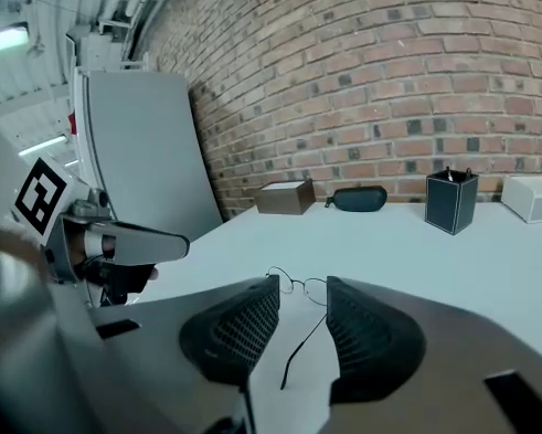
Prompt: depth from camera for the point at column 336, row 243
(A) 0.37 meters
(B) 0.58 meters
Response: A

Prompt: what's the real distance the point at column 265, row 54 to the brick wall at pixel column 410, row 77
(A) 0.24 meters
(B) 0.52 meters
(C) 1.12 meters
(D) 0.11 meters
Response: B

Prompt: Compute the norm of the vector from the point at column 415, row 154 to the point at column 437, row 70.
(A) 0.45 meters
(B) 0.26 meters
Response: B

